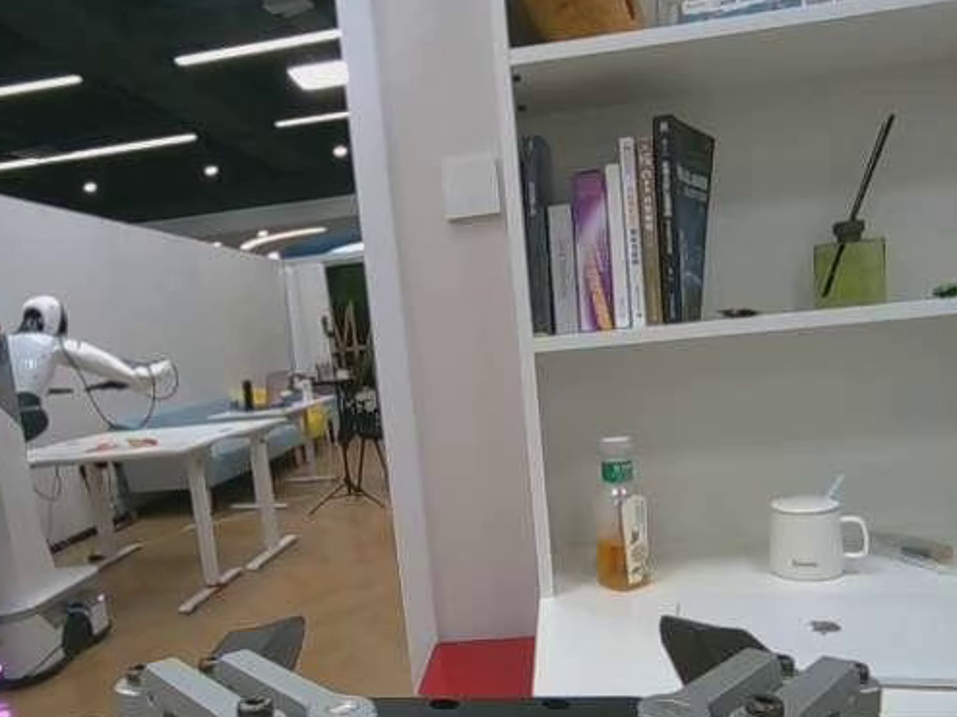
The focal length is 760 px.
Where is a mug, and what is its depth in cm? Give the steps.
Position in the image: (816, 535)
Edges: (820, 497), (820, 578)
Size in the image = 578 − 497 = 81 px
Actual size ≈ 10.2 cm
Depth = focal length × actual size ÷ size in the image = 760 × 10.2 ÷ 81 = 95.7 cm
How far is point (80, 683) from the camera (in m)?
2.673
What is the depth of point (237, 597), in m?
3.424
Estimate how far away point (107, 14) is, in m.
5.169
